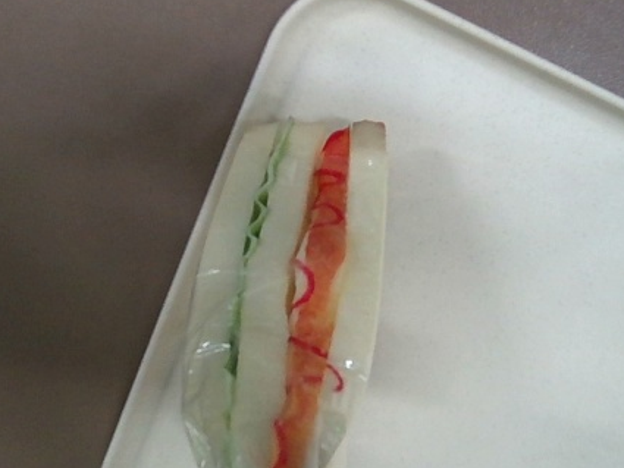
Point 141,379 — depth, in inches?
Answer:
I'd say 10 inches.
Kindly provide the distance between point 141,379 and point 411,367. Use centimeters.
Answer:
roughly 12 centimeters
